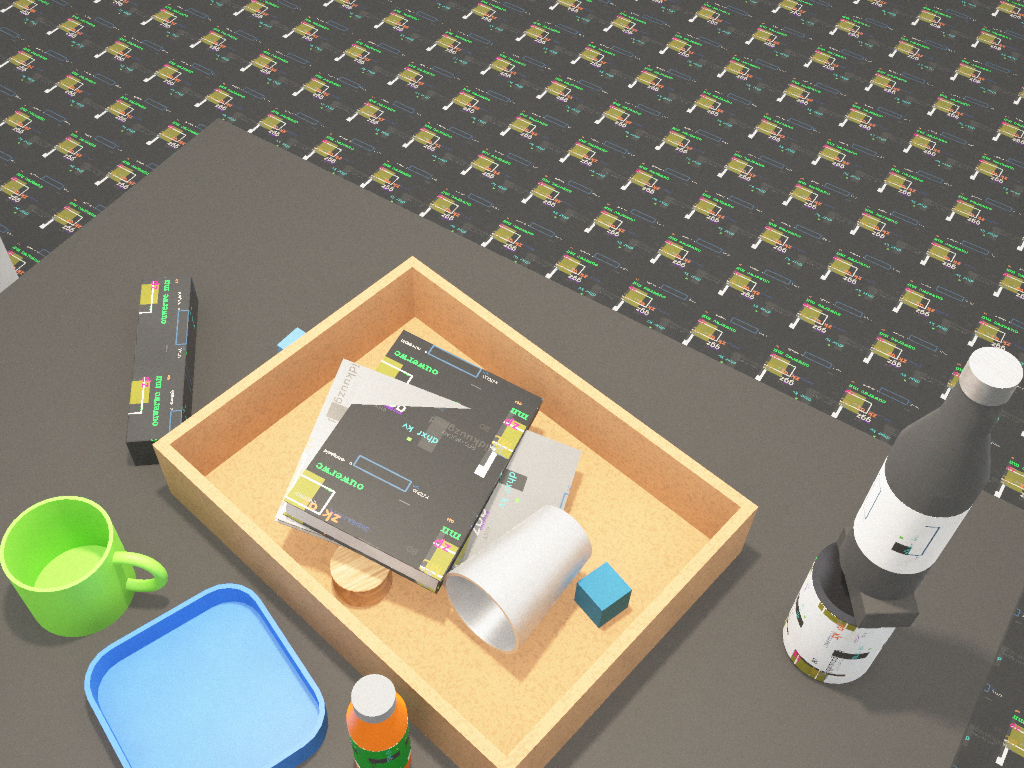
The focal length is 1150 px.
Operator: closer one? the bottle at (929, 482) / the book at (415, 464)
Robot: The bottle.
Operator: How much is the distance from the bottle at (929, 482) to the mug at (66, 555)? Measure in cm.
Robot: 68.7cm.
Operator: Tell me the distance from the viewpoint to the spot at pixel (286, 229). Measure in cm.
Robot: 121.4cm.
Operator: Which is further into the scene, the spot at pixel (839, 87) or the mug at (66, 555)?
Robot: The spot at pixel (839, 87).
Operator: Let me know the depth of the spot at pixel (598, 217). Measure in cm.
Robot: 253.7cm.
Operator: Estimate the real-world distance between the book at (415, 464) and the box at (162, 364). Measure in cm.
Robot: 27.2cm.
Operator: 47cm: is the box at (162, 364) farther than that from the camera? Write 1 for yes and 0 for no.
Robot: 1
